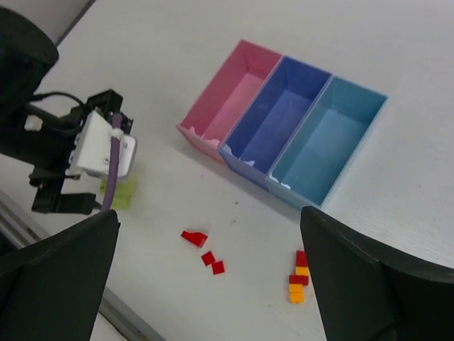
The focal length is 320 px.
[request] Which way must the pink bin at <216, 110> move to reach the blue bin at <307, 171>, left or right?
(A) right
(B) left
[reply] A
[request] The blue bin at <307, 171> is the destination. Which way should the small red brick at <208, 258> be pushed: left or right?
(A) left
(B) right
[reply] B
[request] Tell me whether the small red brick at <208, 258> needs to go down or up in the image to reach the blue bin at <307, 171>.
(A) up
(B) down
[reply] A
